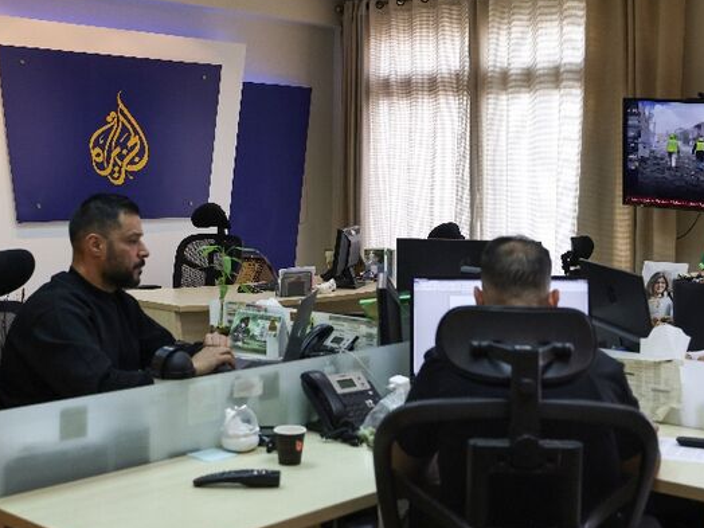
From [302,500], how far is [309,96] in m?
7.21

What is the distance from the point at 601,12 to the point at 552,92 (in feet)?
2.20

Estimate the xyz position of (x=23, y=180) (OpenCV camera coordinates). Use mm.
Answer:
(-2173, -550, 7325)

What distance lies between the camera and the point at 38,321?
10.8ft

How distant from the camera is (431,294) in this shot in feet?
12.1

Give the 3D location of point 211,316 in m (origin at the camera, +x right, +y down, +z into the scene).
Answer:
(-0.62, 0.23, 4.97)

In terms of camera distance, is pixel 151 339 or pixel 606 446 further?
pixel 151 339

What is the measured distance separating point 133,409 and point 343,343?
1.07 m

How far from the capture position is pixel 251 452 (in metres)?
3.06

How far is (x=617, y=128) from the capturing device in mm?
7637

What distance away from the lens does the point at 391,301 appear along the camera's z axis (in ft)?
12.5

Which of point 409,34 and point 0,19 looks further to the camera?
point 409,34

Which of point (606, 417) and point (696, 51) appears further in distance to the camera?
point (696, 51)

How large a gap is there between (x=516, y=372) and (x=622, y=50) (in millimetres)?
5842

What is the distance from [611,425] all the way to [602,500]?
8.1 inches

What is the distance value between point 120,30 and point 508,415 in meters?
6.42

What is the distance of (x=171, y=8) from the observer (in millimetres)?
8444

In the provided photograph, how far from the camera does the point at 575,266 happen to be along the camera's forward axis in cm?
503

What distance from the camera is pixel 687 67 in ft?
24.5

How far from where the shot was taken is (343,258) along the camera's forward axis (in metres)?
6.96

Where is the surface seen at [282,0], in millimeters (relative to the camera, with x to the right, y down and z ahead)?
(-564, -2147, 9043)

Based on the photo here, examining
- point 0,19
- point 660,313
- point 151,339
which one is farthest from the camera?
point 0,19

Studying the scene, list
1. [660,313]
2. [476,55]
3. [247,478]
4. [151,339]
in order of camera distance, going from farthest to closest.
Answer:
[476,55] > [660,313] > [151,339] > [247,478]
